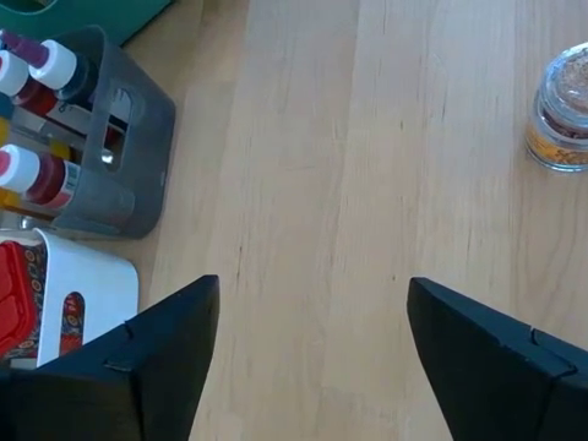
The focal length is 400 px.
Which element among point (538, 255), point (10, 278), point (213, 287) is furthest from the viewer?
point (10, 278)

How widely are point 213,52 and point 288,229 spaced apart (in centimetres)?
17.0

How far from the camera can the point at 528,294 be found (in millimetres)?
202

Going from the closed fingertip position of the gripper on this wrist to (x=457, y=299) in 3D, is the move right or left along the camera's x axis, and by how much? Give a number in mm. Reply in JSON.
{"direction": "right", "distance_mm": 32}

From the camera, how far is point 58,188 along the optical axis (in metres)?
0.251

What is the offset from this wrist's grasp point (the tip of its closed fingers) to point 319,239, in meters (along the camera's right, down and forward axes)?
(0.011, -0.008, 0.142)

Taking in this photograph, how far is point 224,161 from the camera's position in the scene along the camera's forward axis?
0.294 metres

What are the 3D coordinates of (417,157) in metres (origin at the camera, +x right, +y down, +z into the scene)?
(0.073, -0.038, 0.240)

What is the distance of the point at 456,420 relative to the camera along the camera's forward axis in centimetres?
8.4

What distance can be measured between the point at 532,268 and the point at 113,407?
21.0 centimetres

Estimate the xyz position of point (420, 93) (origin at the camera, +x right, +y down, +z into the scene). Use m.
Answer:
(0.078, -0.078, 0.249)

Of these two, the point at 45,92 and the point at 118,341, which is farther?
the point at 45,92

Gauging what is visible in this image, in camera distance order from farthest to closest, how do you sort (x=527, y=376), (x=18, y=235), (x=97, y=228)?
(x=18, y=235), (x=97, y=228), (x=527, y=376)

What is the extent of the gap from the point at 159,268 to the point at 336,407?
0.522 feet

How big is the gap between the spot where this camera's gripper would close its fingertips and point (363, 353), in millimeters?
132

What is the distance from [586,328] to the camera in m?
0.190

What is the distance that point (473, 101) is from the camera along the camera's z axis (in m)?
0.235

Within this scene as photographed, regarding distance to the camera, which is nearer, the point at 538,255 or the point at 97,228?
the point at 538,255

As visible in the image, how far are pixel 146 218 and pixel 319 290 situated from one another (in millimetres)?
143

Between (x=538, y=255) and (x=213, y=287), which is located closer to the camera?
(x=213, y=287)

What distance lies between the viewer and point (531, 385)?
0.063 metres

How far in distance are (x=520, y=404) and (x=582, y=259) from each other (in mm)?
168

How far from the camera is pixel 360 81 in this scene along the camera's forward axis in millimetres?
266

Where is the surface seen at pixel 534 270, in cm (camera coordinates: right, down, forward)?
(12.1, 2.5, 20.4)

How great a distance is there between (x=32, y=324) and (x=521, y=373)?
0.812ft

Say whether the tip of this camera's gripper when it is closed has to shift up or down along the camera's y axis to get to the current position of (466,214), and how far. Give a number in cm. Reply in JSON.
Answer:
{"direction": "up", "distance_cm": 2.3}

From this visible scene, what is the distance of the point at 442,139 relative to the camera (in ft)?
0.777
